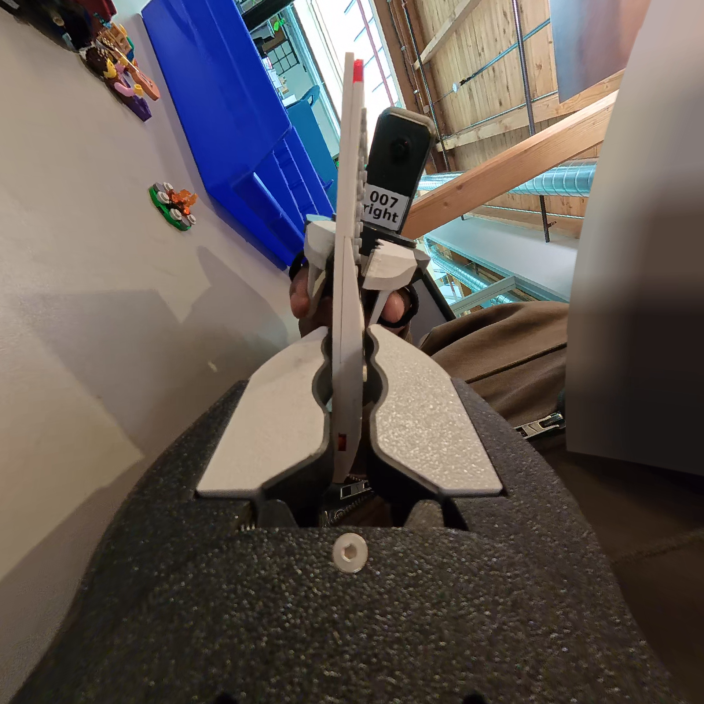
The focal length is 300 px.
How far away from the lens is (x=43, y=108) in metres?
0.143

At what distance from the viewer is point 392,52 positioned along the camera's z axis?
462.1 cm

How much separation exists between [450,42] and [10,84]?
18.634ft

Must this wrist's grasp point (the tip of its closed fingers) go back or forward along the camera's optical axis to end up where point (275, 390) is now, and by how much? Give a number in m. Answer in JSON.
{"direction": "back", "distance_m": 0.054}

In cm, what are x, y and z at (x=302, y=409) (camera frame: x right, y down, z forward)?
(-1.4, 1.6, 8.3)

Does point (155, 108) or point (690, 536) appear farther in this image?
point (155, 108)

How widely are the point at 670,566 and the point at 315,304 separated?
22.8 cm

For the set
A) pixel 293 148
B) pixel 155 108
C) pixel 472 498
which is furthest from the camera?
pixel 293 148

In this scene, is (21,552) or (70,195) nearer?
(21,552)

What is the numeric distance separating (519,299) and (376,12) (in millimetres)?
4790

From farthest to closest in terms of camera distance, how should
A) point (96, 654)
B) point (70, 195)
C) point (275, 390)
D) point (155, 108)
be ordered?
1. point (155, 108)
2. point (70, 195)
3. point (275, 390)
4. point (96, 654)

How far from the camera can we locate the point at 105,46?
196 mm

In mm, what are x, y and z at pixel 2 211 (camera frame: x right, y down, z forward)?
(-124, -50, 105)

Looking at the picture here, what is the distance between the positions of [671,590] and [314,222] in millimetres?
261

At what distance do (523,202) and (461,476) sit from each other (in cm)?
477.0

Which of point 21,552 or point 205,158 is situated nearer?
point 21,552

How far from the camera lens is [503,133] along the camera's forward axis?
3718 mm

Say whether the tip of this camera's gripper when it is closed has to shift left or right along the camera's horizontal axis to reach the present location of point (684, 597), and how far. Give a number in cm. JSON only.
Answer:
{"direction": "right", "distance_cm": 15.6}

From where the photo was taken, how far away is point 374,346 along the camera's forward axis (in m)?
0.112

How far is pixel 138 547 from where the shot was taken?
0.054 metres

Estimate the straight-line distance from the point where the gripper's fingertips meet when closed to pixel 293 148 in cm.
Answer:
50.4

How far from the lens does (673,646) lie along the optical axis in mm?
128

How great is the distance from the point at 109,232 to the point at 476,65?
5.267m

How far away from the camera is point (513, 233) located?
12.291 feet

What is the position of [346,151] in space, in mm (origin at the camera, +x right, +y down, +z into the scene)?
(-2, -73, 107)

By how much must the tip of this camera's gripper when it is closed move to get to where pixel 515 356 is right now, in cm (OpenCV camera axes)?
(15.8, 1.4, 14.0)

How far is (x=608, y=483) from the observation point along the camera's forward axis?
17.8cm
